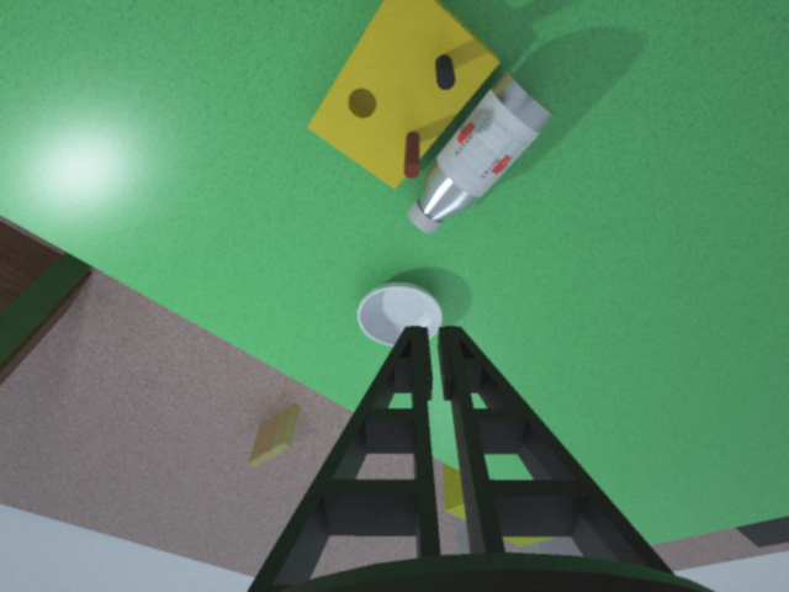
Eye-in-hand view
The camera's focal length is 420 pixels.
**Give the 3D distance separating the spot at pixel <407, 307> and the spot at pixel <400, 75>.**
24 centimetres

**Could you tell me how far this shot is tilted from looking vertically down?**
42 deg

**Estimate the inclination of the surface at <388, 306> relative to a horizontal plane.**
0 deg

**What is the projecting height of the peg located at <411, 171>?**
6 centimetres

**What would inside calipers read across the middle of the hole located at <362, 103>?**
2 centimetres

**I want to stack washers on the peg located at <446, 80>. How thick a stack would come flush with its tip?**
4 centimetres

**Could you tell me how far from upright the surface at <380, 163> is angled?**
90 deg

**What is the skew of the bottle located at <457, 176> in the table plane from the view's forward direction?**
31 deg

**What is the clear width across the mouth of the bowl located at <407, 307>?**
9 centimetres

